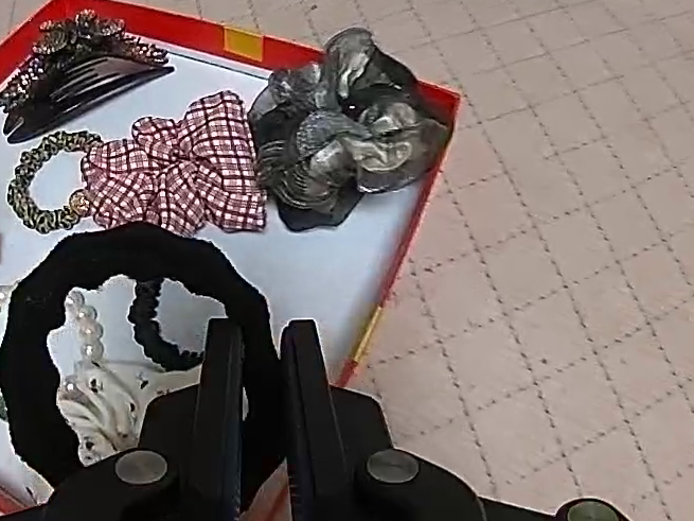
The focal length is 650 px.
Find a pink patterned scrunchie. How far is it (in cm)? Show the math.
Position in the image: (188, 171)
Edges: (88, 196), (254, 157)
Span in pixels = sqrt((254 - 88)^2 + (196 - 157)^2) = 171 px
Actual span ≈ 7.8 cm
Depth = focal length * actual span / span in pixels = 650 * 7.8 / 171 = 29.6 cm
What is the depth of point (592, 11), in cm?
39.2
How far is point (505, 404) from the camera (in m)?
0.245
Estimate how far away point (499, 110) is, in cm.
34.6
